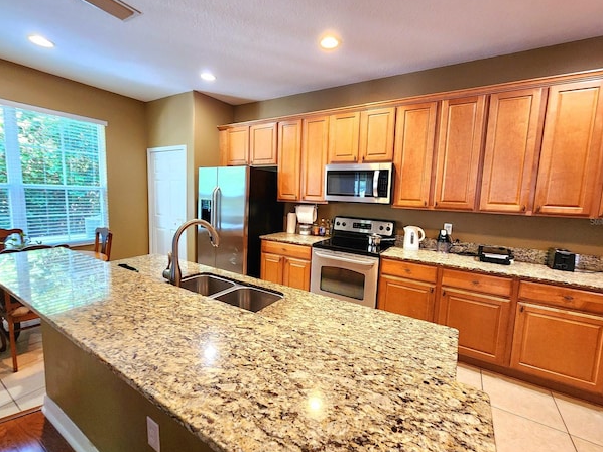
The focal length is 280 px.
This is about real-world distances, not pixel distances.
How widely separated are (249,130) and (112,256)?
272 centimetres

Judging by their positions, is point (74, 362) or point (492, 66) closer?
point (74, 362)

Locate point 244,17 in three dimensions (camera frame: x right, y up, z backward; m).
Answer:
(-0.42, 1.55, -2.05)

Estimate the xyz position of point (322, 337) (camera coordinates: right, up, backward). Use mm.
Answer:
(72, -382, -963)

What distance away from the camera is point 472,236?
2.72m

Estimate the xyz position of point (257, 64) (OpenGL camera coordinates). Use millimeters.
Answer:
(-441, 1642, -2799)

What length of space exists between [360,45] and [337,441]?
2.73m

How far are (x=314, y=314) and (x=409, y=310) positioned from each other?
1.64m

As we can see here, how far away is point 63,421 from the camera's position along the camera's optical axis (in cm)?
161

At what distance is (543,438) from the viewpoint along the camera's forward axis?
1.74 meters

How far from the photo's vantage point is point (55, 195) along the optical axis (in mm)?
3505

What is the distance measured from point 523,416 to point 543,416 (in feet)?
0.42

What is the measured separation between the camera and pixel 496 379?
227 centimetres

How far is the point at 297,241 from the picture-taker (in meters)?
3.11

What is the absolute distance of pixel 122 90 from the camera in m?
3.76

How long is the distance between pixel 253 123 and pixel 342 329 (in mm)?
3228

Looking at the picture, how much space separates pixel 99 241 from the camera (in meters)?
3.48

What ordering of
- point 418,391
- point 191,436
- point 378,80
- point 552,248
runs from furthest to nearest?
point 378,80 → point 552,248 → point 191,436 → point 418,391

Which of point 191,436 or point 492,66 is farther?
point 492,66

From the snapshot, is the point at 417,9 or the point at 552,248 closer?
the point at 417,9

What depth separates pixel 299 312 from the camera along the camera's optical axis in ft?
4.00

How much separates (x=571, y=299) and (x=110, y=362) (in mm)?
2667

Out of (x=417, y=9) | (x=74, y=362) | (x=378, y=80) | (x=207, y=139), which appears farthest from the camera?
(x=207, y=139)
